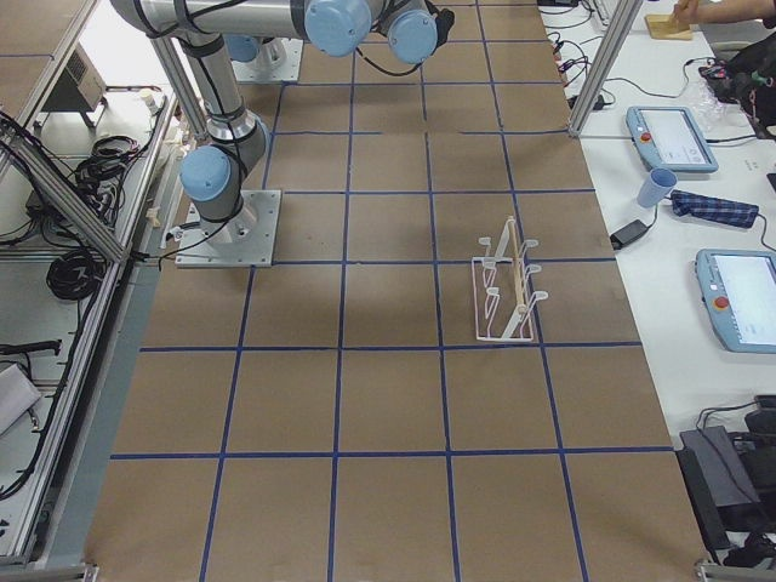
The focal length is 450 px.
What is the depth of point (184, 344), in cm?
106.7
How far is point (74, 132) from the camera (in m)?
2.338
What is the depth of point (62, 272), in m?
1.923
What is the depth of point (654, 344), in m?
1.144
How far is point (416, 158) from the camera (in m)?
1.367
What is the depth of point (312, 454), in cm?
94.7
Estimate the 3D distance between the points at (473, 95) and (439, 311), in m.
0.823
